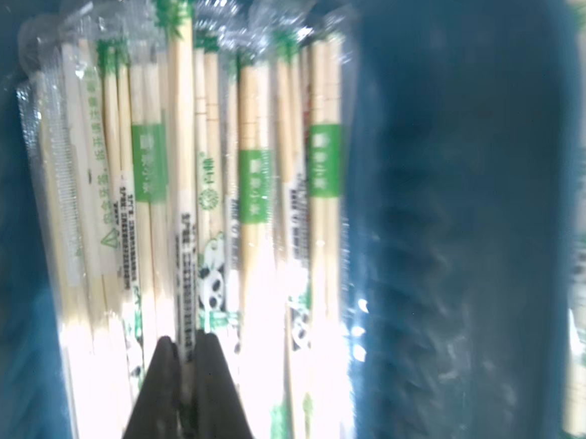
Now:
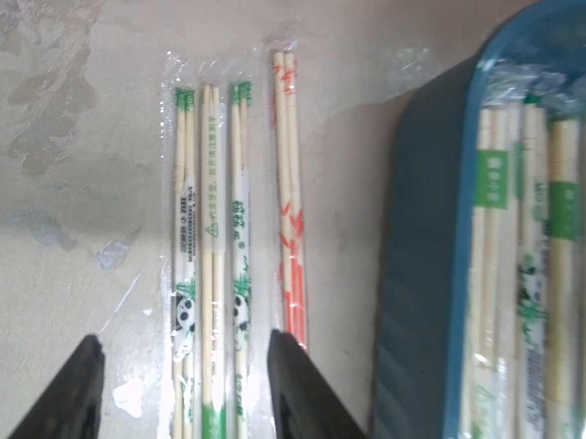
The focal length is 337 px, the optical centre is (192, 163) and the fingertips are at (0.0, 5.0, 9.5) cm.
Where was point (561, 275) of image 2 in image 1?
[251, 267]
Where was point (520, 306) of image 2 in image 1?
[196, 319]
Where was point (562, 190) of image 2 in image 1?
[248, 161]
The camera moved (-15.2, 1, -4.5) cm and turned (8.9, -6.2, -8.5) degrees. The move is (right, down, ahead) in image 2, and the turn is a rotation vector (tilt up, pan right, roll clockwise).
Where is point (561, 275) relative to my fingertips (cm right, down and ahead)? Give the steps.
In image 1: (251, 267)
Lens distortion: small
With the camera's turn undone = (251, 267) rotated by (-8.9, 6.2, 8.5) degrees = (273, 342)
Parallax in x = 273 - 561 = -288 px
Pixels from centre = 273 - 192 = 81 px
Depth = (focal length · move right - pixels from centre · move ahead) / parallax = (337 · (-15.2) - 81 · (-4.5)) / (-288) = (-5122.4 - (-364.5)) / (-288) = -4757.9 / (-288) = 16.5 cm
Right of the camera ≈ 18.2 cm
Down from the camera ≈ 5.2 cm
From the fingertips = (right, down, depth) - fingertips = (18.2, 5.2, 16.5) - (0.0, 5.0, 9.5) = (18.2, 0.2, 7.0) cm
Between the fingers? no
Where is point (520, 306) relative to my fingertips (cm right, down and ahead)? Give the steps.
In image 1: (196, 319)
Lens distortion: small
With the camera's turn undone = (196, 319) rotated by (-8.9, 6.2, 8.5) degrees = (205, 390)
Parallax in x = 205 - 520 = -315 px
Pixels from centre = 205 - 192 = 13 px
Depth = (focal length · move right - pixels from centre · move ahead) / parallax = (337 · (-15.2) - 13 · (-4.5)) / (-315) = (-5122.4 - (-58.5)) / (-315) = -5063.9 / (-315) = 16.1 cm
Right of the camera ≈ 15.7 cm
Down from the camera ≈ 6.5 cm
From the fingertips = (right, down, depth) - fingertips = (15.7, 6.5, 16.1) - (0.0, 5.0, 9.5) = (15.7, 1.5, 6.6) cm
Between the fingers? no
